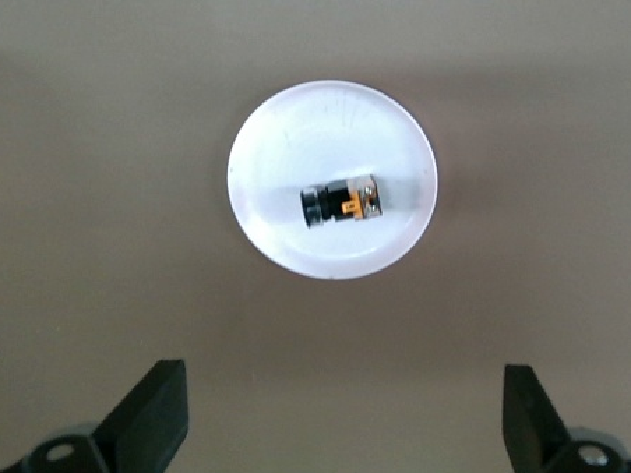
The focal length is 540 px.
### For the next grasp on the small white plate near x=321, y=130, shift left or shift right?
Left, judging by the image.

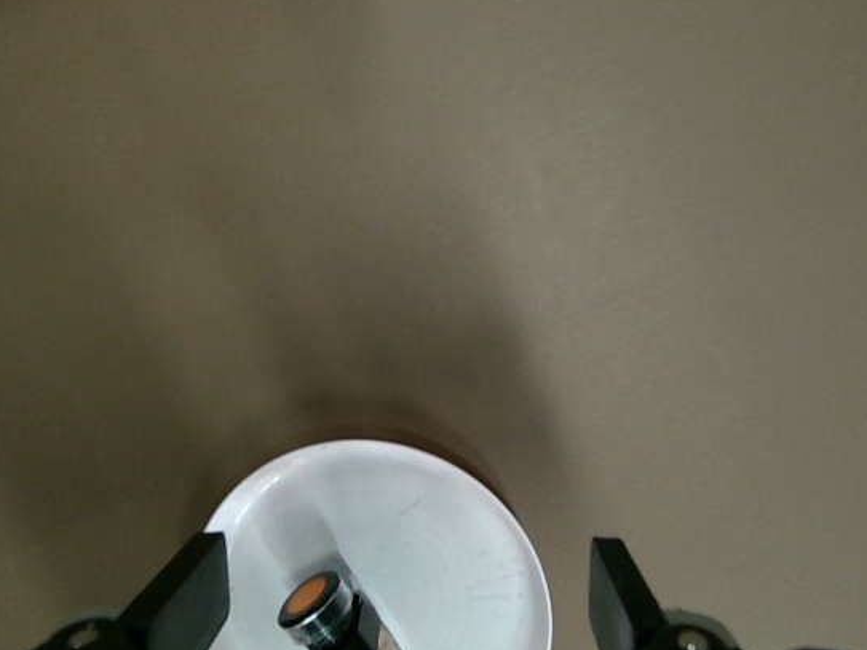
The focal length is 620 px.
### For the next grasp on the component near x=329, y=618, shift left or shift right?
Left, judging by the image.

